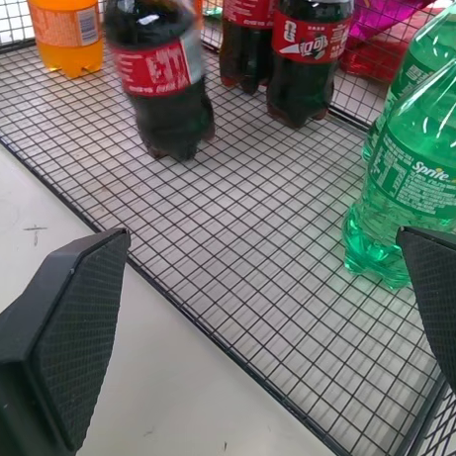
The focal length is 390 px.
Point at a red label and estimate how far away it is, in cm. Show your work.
Location: (304, 42)
Opposite edges: (273, 34), (345, 43)
Apparent size = sqrt((345 - 273)**2 + (43 - 34)**2) = 73 px
Real size ~ 5.8 cm
Distance from the camera = focal length * real size / apparent size = 390 * 5.8 / 73 = 31.0 cm
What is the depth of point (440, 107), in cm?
17.9
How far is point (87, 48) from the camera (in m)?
0.374
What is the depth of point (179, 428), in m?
0.187
